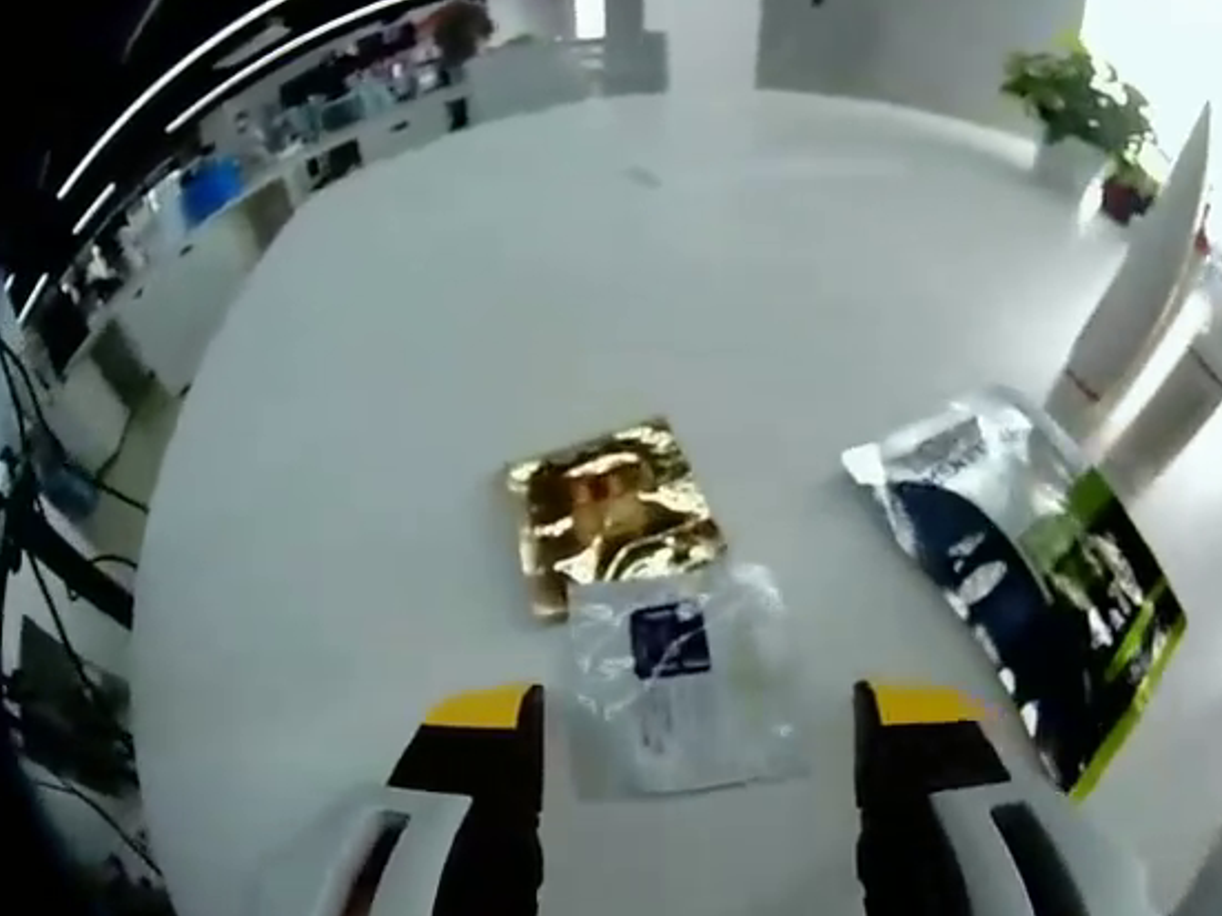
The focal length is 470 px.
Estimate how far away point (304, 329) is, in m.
0.235
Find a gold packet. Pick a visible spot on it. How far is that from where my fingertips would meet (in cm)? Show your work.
Where the fingertips would meet: pixel (674, 668), depth ≈ 12.4 cm
Gold packet: pixel (611, 504), depth ≈ 15.6 cm
Ahead = object depth - fingertip depth = 15.6 - 12.4 = 3.2 cm
Right of the fingertips ≈ -2.2 cm
Down from the fingertips ≈ -4.4 cm
Distance = √(ahead² + right² + down²) = √(3.2² + (-2.2)² + (-4.4)²) = 5.9 cm
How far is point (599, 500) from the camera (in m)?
0.157
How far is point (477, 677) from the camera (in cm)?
12.3
